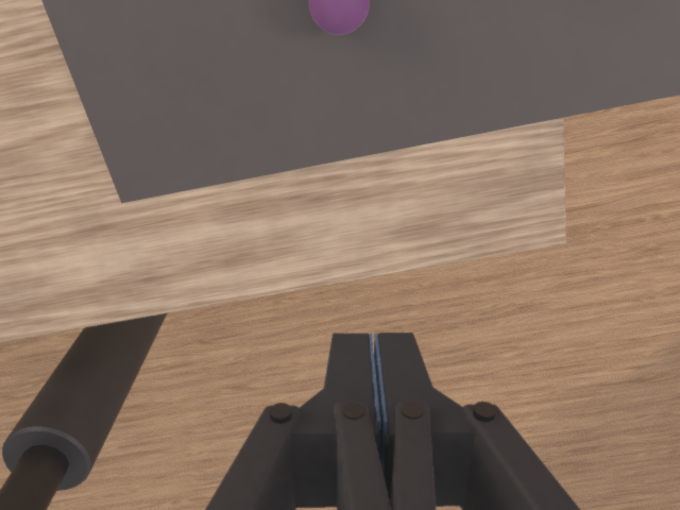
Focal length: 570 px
Figure out the depth difference between the point at (380, 261) and the closer point at (91, 0)
Report lengths in centimetres. Leave out the unit.
10.0
Could you tell me how far apart the ball at (339, 15) and the point at (417, 85) really are in centimetres? Leave out the unit.
9.1
Taking depth into account, what's the distance between the point at (411, 308) and the point at (91, 0) in centimetres? Leave out the unit.
96.0
The ball at (339, 15) — depth in centimetres? Leave out the unit.
38.4
Need depth of the point at (417, 85) from the camera. Report lengths in centimetres. Leave out the unit.
44.6
Is the point at (275, 289) located more distant from the camera compared to the point at (411, 308)?
no
